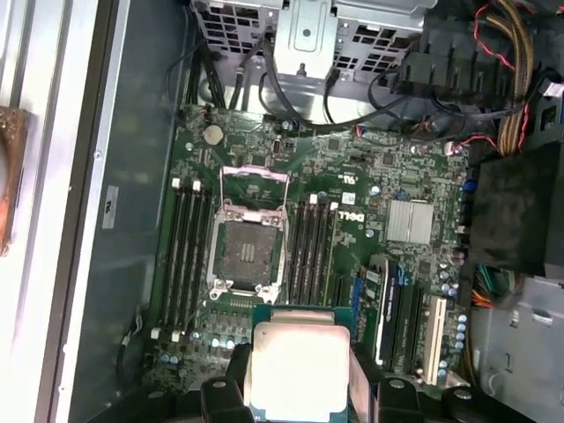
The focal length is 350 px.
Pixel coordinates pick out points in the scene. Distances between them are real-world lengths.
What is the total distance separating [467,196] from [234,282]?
0.253 metres

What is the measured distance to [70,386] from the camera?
20.2 cm

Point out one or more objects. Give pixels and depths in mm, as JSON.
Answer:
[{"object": "socket", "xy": [248, 248], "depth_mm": 354}, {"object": "cpu", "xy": [296, 371], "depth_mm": 152}]

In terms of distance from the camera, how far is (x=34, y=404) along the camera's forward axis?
0.653 feet

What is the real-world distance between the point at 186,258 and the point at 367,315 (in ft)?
0.600

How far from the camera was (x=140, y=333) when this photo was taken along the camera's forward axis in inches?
13.34

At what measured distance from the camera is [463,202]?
358 mm

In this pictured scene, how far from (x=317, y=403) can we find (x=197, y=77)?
1.114 feet

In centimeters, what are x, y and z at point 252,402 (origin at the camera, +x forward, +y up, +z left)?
(15.3, -8.2, 1.3)

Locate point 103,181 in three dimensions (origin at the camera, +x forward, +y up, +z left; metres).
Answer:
(0.208, 0.021, 0.106)

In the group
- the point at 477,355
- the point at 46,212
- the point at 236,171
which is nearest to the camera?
the point at 236,171

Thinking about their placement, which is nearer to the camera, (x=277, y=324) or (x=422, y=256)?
(x=277, y=324)

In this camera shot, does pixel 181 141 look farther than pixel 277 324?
Yes

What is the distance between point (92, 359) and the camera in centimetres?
24.3

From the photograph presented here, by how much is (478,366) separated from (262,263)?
9.41 inches

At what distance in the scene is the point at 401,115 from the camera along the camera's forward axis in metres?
0.355

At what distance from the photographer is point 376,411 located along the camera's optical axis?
3.97 inches

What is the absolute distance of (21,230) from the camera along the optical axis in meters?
0.371
